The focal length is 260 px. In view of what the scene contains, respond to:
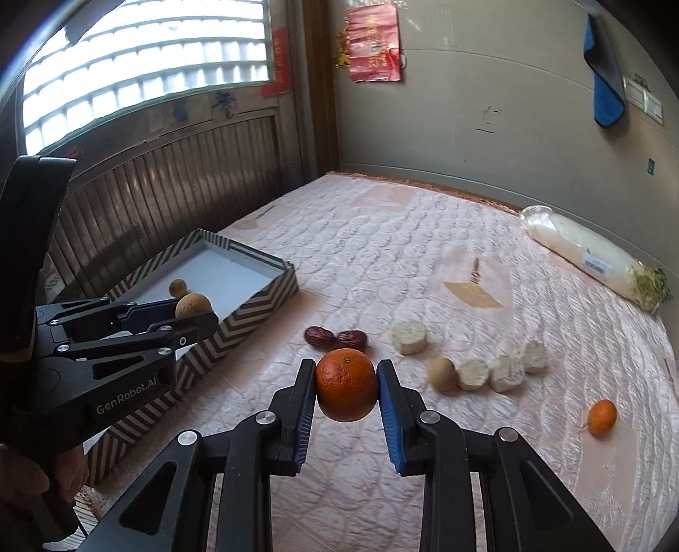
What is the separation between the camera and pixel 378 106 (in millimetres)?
622

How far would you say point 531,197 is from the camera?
0.56 metres

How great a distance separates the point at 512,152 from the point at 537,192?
13.4 cm

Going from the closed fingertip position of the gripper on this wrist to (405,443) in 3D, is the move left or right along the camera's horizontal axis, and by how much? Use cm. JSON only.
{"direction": "right", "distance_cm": 1.8}

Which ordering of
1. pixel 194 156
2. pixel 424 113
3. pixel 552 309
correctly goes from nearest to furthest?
pixel 552 309 → pixel 194 156 → pixel 424 113

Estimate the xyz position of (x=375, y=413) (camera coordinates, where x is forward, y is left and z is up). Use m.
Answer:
(0.185, -0.026, -0.085)

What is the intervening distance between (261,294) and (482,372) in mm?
210

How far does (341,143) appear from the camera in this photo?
0.76 metres

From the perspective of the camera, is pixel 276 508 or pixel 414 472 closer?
pixel 414 472

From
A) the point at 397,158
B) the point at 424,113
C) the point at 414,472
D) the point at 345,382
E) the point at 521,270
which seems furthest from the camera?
the point at 397,158

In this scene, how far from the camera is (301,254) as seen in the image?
0.35 metres

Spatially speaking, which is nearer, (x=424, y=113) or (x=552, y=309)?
(x=552, y=309)

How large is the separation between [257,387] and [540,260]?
0.42 metres

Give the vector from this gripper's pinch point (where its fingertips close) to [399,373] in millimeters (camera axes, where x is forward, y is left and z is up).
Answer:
(80, -48, -23)

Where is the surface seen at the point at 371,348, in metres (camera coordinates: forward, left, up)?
(0.231, -0.027, -0.042)

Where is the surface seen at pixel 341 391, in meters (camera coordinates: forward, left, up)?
(0.102, 0.000, -0.037)

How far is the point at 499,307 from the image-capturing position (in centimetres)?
25.6

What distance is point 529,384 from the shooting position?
0.18m

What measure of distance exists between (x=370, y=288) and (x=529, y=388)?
0.20m

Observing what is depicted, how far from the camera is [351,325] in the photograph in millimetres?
251

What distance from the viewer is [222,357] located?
0.23 meters

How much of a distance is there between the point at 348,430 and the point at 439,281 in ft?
0.66

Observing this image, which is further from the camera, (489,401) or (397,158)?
(397,158)

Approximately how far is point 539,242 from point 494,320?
0.823ft

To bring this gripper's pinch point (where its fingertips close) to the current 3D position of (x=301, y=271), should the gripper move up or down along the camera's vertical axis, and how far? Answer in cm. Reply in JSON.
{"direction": "up", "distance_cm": 7.4}

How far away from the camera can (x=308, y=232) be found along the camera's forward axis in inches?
15.63

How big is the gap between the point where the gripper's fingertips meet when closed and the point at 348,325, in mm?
123
